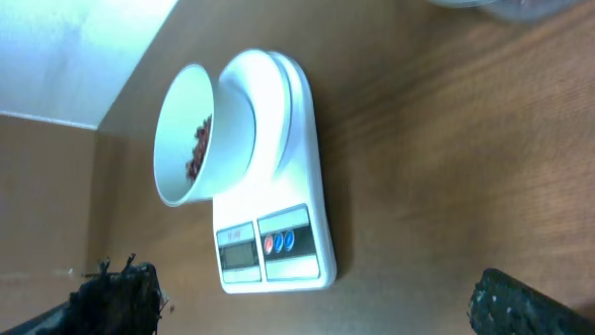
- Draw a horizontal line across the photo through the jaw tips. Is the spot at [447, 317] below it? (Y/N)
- Y.
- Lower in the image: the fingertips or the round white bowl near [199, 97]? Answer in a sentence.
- In the image, the fingertips appear lower than the round white bowl near [199, 97].
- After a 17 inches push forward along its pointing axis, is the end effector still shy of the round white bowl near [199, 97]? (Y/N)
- N.
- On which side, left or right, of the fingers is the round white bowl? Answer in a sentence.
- The side of the gripper that the round white bowl is on is the left.
